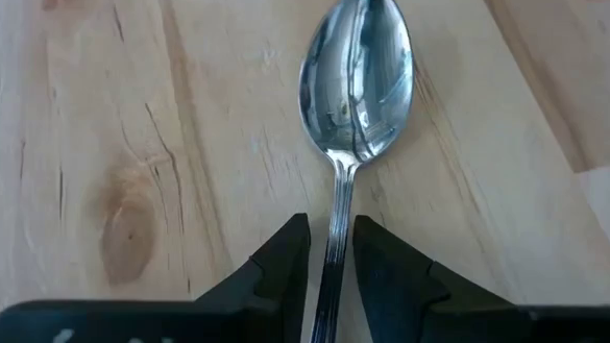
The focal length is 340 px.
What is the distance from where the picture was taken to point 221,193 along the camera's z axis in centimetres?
8.7

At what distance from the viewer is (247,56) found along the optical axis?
98 mm

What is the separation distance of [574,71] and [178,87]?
11.9 centimetres

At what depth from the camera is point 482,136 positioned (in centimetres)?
9.3

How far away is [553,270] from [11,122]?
14.9cm

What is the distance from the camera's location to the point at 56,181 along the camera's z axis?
0.087 metres

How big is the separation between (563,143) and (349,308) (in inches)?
3.00

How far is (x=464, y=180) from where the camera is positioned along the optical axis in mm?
90

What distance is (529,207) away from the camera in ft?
0.291

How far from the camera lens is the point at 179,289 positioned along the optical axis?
81 mm

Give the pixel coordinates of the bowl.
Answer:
(337,199)

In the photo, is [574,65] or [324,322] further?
[574,65]

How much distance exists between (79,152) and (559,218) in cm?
12.9

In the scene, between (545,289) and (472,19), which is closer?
(545,289)

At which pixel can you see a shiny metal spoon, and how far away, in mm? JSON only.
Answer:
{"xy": [356, 75], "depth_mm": 99}

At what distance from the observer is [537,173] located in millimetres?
91

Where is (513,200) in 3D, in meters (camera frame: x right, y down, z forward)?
(0.056, 0.008, 0.089)

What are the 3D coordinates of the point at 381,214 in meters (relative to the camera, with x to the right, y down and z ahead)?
(0.020, 0.011, 0.090)
